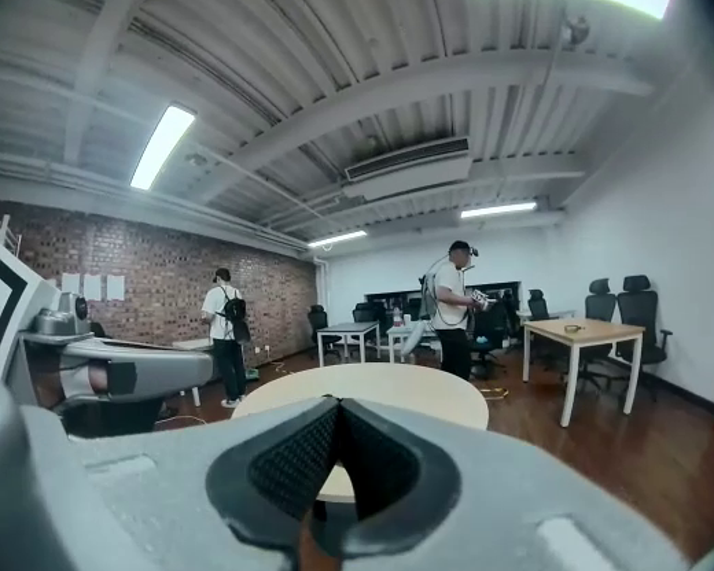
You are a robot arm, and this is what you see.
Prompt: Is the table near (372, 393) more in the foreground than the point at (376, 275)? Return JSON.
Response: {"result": true}

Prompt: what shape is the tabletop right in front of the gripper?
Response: The tabletop just beyond the gripper is round.

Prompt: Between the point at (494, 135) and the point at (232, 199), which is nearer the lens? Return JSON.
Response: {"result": "point at (494, 135)"}

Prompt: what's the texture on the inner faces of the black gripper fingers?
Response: They have a fine, grid-like textured surface.

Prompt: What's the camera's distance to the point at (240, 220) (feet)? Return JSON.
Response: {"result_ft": 9.6}

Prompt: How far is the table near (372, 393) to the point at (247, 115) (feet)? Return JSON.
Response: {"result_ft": 8.3}

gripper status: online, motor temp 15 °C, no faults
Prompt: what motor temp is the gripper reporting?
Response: 15 °C

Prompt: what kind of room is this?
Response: an office-like room with desks and chairs

